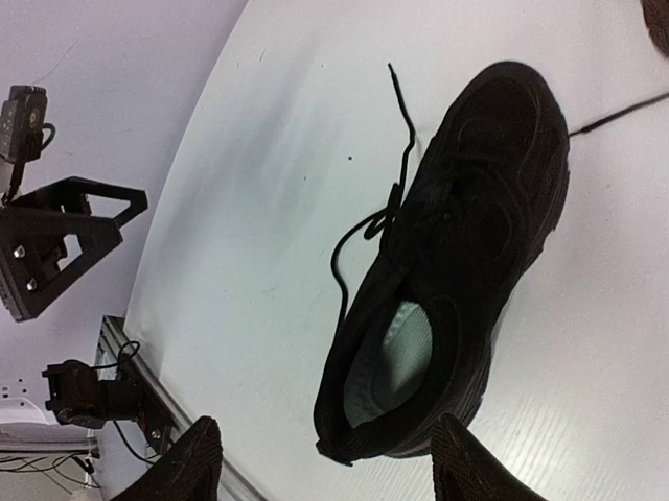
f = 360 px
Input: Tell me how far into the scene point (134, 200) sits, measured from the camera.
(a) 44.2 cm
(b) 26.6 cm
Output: b
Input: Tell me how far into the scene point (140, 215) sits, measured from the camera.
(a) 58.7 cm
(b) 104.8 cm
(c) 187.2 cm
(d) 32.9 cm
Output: a
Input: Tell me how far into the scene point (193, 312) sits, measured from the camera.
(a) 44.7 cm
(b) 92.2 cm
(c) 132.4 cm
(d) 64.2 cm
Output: a
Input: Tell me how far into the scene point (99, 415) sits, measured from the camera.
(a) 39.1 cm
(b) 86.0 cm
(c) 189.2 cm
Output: a
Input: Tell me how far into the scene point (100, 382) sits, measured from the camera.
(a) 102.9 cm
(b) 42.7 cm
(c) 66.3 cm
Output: b
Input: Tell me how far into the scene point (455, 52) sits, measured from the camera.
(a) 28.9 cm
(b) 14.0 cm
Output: a
